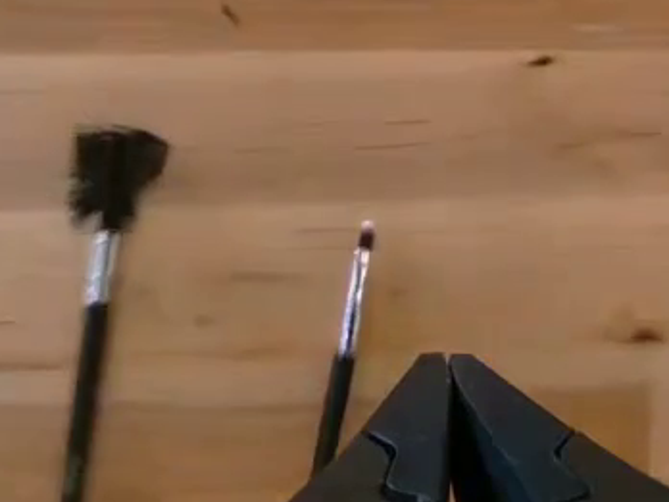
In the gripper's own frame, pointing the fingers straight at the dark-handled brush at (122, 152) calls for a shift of 89 millimetres to the left and 25 millimetres up.
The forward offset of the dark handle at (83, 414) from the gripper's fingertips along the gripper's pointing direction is 59 millimetres.
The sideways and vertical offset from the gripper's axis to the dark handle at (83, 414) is 102 millimetres to the left and 47 millimetres down.
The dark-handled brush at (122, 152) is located 123 millimetres from the end effector's fingertips.
